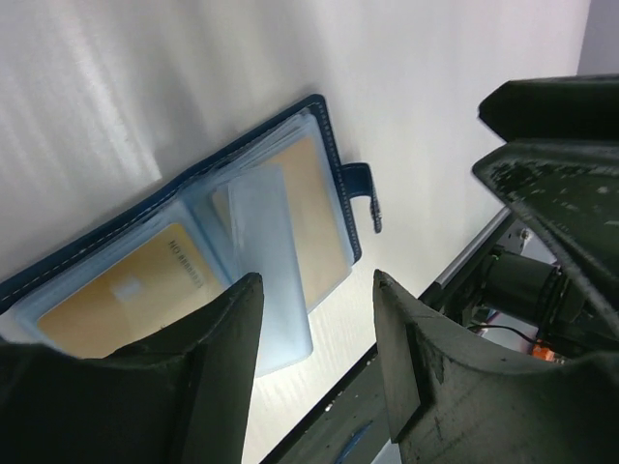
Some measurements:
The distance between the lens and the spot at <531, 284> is 14 in.
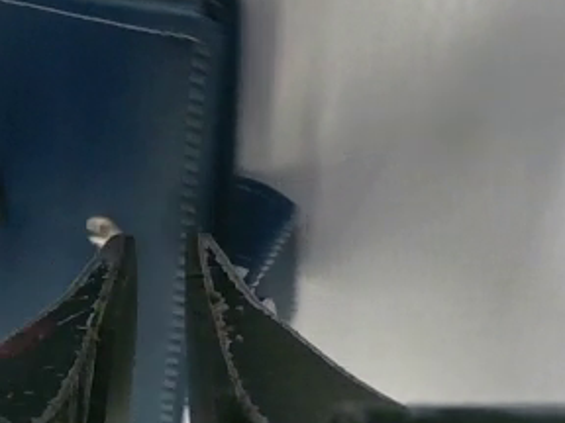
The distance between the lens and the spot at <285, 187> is 7 in.
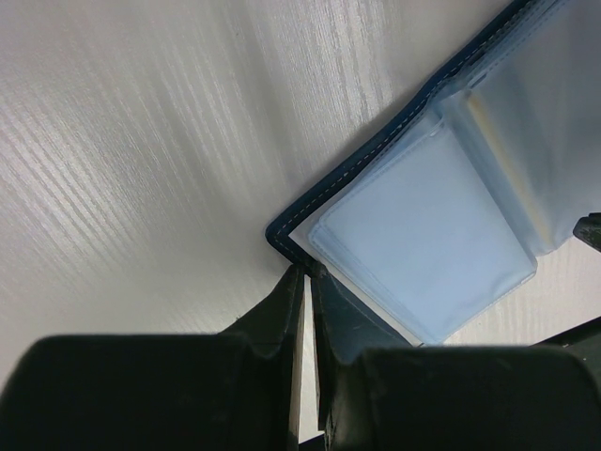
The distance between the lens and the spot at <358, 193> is 5 in.
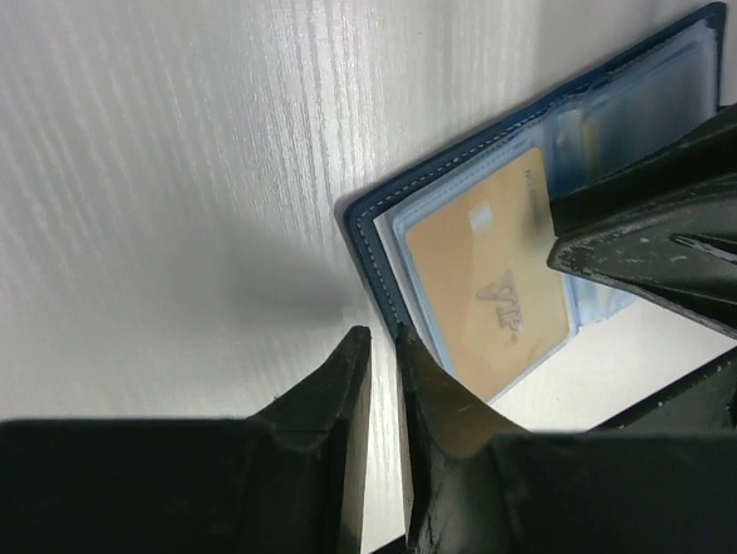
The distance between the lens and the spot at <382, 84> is 5 in.
